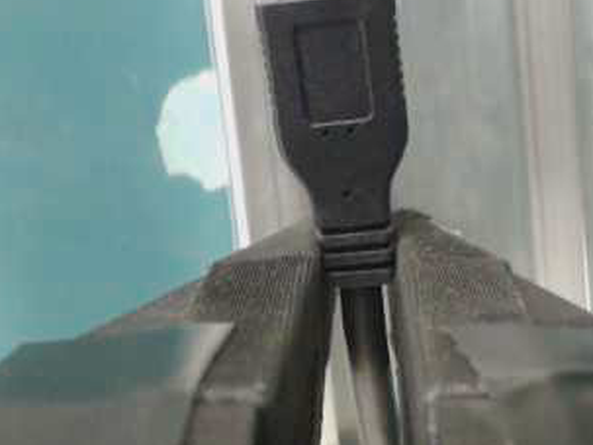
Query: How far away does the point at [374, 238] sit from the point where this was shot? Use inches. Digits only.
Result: 6.1
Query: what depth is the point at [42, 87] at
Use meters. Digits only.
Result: 0.198
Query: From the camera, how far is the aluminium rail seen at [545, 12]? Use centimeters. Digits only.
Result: 18.5
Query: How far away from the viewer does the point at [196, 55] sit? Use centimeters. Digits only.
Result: 19.9
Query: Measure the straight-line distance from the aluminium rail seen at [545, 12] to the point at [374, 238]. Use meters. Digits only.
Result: 0.053
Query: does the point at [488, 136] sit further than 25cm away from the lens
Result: no
